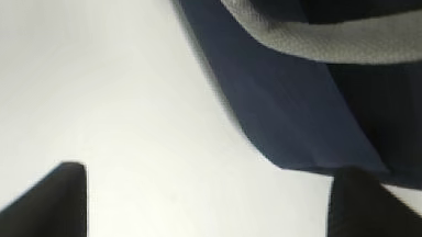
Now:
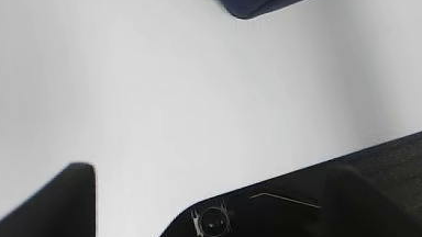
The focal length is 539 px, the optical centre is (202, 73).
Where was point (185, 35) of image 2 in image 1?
[212, 182]
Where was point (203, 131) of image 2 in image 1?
out of view
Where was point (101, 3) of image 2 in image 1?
[119, 154]
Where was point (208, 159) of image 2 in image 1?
out of view
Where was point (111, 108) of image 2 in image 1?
out of view
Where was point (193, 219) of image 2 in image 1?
out of view
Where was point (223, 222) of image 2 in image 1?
out of view
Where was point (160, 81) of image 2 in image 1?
out of view
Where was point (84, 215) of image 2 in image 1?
on the gripper
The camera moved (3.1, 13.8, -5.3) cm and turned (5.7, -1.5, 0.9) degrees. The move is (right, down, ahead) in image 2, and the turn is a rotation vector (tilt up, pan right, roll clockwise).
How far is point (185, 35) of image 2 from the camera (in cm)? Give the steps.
In image 1: (212, 182)
Lens distortion: small
Corrected for the turn = (212, 182) rotated by (-5.7, 1.5, -0.9) degrees = (229, 239)
Disparity in y = 239 - 35 = 204 px
Pixels from centre = 239 - 73 = 166 px
Depth = (focal length * move down - pixels from centre * move ahead) / disparity = (539 * 13.8 - 166 * (-5.3)) / 204 = (7438.2 - (-879.8)) / 204 = 8318 / 204 = 40.8 cm
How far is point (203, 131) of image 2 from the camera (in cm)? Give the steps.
In image 1: out of view, so can't triangulate
Depth by eye ≈ 39.8 cm
